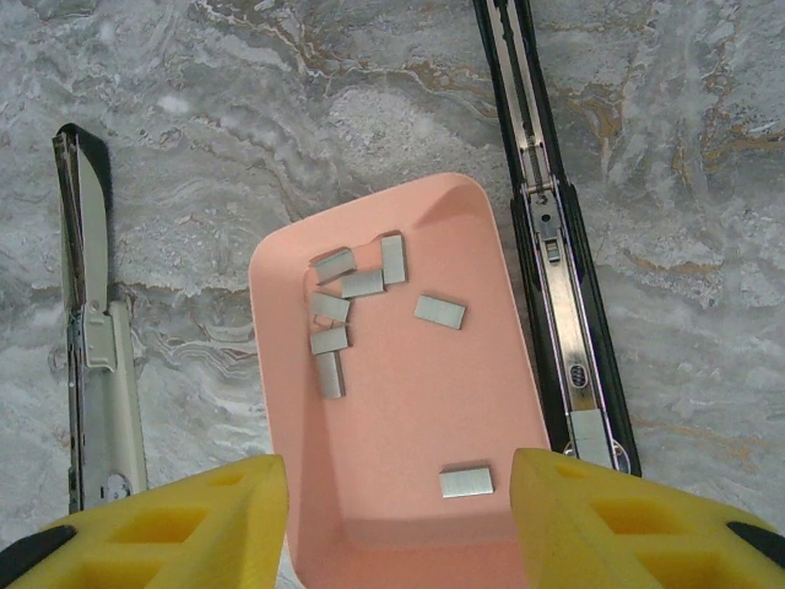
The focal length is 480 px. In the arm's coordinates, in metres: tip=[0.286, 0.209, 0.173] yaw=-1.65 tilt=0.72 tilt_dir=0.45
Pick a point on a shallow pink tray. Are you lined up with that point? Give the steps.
Shallow pink tray: pixel (439, 398)
Going straight down, the gripper lands at: (527, 412)
Offset right in the image: about -0.044 m
Offset up in the image: about 0.008 m
Image right, in the arm's axes = (cos(yaw), sin(yaw)) = (cos(-1.65), sin(-1.65)) = (-0.079, -0.997)
Image up, in the arm's axes = (-sin(yaw), cos(yaw)) = (0.997, -0.079)
Move = offset right * image right + offset up * image up = -0.044 * (-0.079, -0.997) + 0.008 * (0.997, -0.079) = (0.011, 0.043) m
Goal = tip + move = (0.286, 0.209) + (0.011, 0.043) = (0.297, 0.252) m
Distance to move = sqrt(0.011^2 + 0.043^2) = 0.044 m
Lined up (within 0.02 m)? 0.044 >= 0.02, so no
